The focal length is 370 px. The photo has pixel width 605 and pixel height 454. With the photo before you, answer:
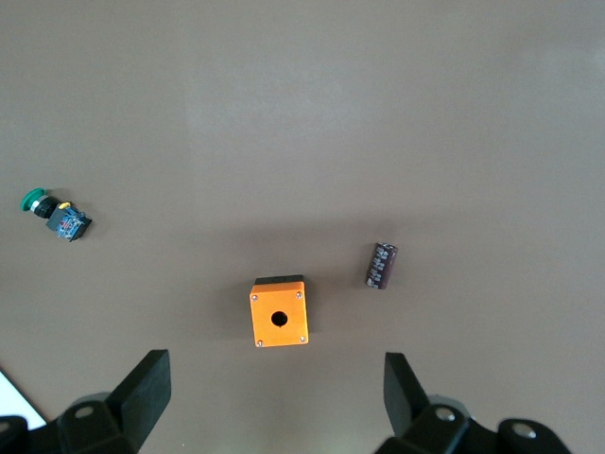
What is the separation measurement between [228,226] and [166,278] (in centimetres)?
12.3

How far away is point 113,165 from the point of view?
19.93 inches

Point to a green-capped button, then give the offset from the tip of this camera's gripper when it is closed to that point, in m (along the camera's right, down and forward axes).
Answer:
(53,217), offset (-0.330, -0.075, 0.327)

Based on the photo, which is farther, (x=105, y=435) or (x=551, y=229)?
(x=551, y=229)

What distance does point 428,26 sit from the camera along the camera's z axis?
474mm

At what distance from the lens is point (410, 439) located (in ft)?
0.309

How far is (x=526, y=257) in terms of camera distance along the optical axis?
21.20 inches

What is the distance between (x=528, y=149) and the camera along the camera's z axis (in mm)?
507

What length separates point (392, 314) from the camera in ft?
1.820

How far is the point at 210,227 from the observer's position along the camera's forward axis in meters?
0.525

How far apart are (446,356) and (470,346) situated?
0.129 feet

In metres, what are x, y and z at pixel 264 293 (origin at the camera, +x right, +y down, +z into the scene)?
(-0.053, 0.085, 0.480)

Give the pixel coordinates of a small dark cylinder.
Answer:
(382, 265)

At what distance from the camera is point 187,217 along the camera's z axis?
522mm

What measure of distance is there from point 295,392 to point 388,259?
0.863ft

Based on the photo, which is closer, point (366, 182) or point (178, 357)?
point (366, 182)

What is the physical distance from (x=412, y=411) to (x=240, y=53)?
1.574ft

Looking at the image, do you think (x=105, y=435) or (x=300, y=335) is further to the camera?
(x=300, y=335)

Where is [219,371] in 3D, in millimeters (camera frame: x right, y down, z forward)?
(-133, 224, 571)
